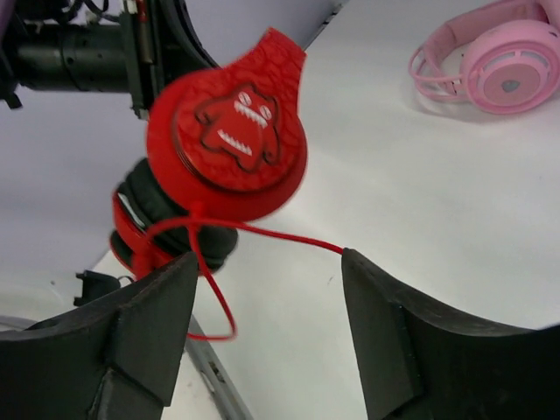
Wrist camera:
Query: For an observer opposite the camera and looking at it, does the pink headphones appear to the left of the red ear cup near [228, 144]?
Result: Yes
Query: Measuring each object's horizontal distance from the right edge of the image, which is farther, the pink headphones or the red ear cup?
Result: The red ear cup
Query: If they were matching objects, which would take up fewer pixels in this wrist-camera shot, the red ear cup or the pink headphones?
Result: The pink headphones
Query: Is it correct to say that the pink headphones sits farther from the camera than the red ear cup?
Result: Yes
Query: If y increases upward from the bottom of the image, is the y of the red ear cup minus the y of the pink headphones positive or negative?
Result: Negative
